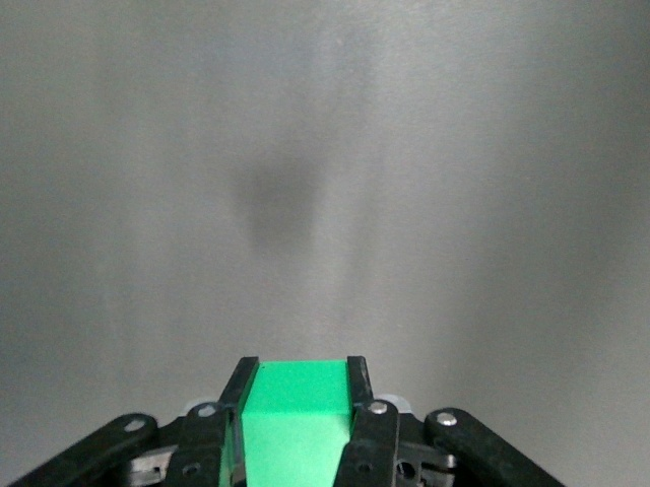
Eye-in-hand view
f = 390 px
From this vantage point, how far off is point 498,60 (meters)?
approx. 0.215 meters
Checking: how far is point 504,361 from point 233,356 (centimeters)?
approx. 18.4 centimeters
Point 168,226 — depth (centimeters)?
approx. 23.0 centimeters
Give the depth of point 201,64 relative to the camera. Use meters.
approx. 0.207 meters
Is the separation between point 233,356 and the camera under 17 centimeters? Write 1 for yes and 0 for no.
0
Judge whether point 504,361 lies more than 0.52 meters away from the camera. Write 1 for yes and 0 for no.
0
